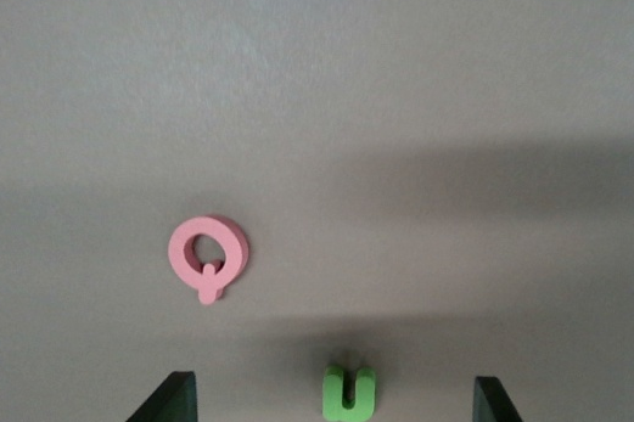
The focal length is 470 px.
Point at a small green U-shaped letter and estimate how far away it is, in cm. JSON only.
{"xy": [346, 410], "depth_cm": 21.0}
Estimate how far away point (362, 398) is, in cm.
20.9
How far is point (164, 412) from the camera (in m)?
0.127
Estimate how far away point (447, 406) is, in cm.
21.6
